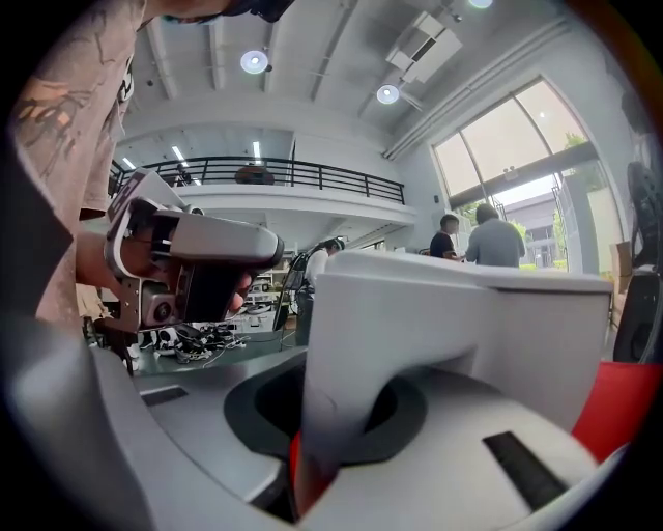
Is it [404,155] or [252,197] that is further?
[404,155]

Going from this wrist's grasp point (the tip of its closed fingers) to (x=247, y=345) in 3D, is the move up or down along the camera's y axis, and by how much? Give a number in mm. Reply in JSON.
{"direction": "down", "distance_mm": 912}

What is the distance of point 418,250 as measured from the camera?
3.356 meters

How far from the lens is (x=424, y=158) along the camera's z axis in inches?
118.78

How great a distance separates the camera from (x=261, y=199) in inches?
96.85

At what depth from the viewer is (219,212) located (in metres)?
2.349

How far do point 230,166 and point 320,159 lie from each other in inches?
76.16

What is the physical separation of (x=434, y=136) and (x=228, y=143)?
5.582 meters

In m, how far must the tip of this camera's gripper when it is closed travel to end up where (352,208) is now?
3.142

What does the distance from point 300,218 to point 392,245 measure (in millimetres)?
2630

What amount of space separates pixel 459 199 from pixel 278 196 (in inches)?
145.09

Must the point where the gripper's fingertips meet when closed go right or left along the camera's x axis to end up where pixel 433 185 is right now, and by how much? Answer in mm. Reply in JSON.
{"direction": "right", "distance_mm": 2284}

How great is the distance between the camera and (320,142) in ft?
10.299

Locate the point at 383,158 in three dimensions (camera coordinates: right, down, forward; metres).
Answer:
(1.392, -2.868, 3.635)

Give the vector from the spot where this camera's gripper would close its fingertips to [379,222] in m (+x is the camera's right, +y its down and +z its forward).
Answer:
(1.135, -1.048, 3.459)

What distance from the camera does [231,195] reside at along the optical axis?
89.72 inches

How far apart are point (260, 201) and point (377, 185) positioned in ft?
8.787

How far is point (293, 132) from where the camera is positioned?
3005 millimetres

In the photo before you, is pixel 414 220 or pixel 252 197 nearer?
pixel 252 197

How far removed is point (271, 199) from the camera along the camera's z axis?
252.0 centimetres

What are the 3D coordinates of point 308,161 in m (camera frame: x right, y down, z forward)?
(-0.530, -2.262, 3.047)

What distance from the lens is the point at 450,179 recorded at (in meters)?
2.818

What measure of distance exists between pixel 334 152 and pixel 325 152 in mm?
208

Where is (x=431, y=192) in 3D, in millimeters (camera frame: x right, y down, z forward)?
(2243, -1625, 3003)
